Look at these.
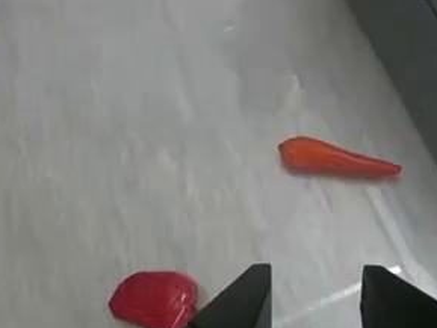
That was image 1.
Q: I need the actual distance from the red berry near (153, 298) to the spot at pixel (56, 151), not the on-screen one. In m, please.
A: 0.11
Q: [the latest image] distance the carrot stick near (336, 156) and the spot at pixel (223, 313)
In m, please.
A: 0.16
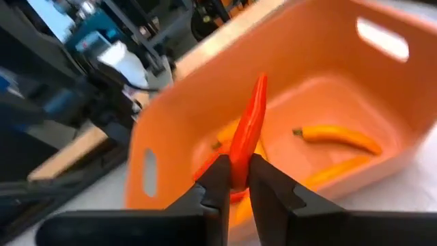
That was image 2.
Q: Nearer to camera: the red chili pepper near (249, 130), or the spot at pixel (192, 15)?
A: red chili pepper near (249, 130)
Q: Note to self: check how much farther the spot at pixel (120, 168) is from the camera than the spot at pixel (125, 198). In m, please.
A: 0.17
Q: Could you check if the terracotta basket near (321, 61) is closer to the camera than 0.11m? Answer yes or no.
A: No
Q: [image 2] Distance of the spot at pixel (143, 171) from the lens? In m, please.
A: 0.18
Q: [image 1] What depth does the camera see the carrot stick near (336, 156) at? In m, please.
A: 0.23
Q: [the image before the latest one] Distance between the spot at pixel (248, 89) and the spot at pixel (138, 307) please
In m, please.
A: 0.13
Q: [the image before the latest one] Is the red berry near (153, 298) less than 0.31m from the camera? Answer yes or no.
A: Yes
